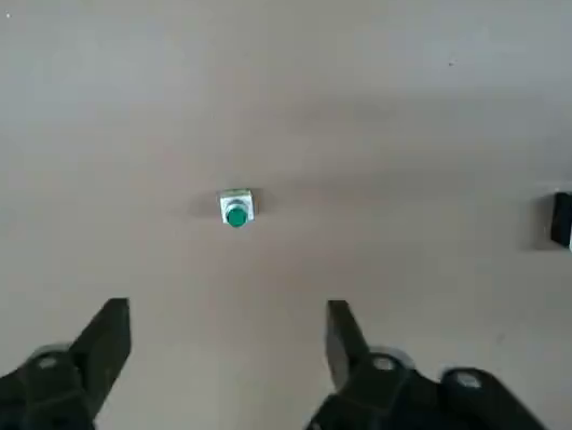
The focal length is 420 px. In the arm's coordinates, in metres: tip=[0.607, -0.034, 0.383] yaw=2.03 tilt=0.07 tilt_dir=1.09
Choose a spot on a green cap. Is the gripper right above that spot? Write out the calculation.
Green cap: pixel (236, 210)
Where the gripper would land: (239, 162)
Offset right in the picture: about -0.002 m
Offset up in the picture: about -0.048 m
Picture right, in the arm's axes = (cos(yaw), sin(yaw)) = (cos(2.03), sin(2.03)) = (-0.443, 0.896)
Picture up, in the arm's axes = (-sin(yaw), cos(yaw)) = (-0.896, -0.443)
Move = offset right * picture right + offset up * picture up = -0.002 * (-0.443, 0.896) + (-0.048) * (-0.896, -0.443) = (0.044, 0.019) m
New position = tip + move = (0.607, -0.034) + (0.044, 0.019) = (0.651, -0.015) m
Length of the move = sqrt(0.044^2 + 0.019^2) = 0.048 m
Lined up (within 0.02 m)? 0.048 >= 0.02, so no
